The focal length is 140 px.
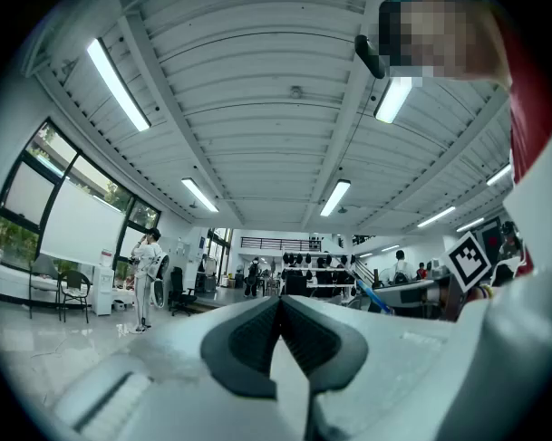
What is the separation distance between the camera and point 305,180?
2.358 m

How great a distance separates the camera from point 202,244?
462.1 centimetres

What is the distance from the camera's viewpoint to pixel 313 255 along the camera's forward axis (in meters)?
3.341

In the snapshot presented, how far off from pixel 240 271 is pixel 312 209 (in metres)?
4.535

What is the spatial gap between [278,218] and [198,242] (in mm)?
3166

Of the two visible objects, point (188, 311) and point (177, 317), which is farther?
point (188, 311)

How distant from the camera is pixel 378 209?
2959mm

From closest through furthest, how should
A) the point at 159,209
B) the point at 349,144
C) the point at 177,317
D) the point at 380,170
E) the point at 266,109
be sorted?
the point at 266,109 < the point at 349,144 < the point at 380,170 < the point at 177,317 < the point at 159,209

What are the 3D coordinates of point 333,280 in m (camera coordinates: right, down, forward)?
(1.482, 1.543, 3.207)

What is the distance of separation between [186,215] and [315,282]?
4.277 meters

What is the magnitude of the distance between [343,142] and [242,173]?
1.640 m

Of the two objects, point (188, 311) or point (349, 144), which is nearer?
point (349, 144)

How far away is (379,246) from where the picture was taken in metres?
5.040

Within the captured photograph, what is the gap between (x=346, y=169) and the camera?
6.525 ft

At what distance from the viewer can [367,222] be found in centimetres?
358.0

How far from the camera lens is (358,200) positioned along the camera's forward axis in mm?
2764

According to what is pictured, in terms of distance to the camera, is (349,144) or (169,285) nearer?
(349,144)

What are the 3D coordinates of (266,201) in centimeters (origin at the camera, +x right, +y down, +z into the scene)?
(-22.9, -44.1, 312.5)

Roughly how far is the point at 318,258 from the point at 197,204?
11.653 ft

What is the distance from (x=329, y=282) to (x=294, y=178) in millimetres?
2709

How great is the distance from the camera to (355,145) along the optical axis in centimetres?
154.8

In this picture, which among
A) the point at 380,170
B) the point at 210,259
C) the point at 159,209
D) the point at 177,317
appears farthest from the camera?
the point at 210,259

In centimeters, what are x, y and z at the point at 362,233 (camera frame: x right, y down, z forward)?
(272.8, 38.7, 390.9)
